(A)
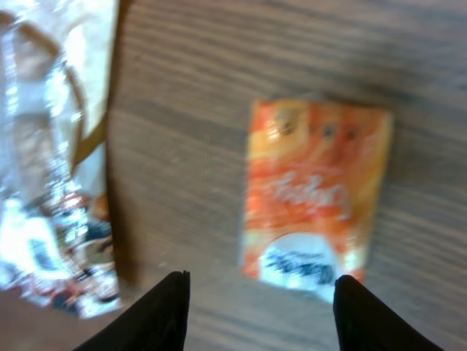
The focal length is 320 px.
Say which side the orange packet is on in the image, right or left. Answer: Right.
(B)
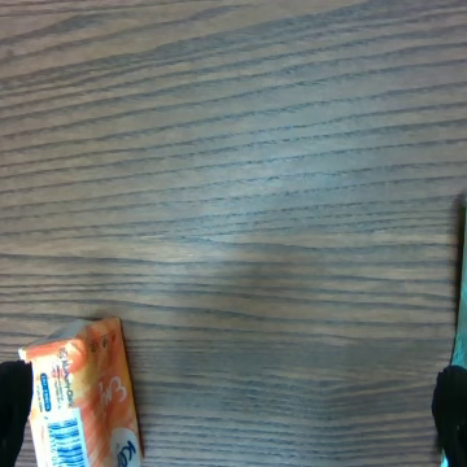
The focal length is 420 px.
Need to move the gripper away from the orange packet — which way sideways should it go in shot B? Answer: Right.
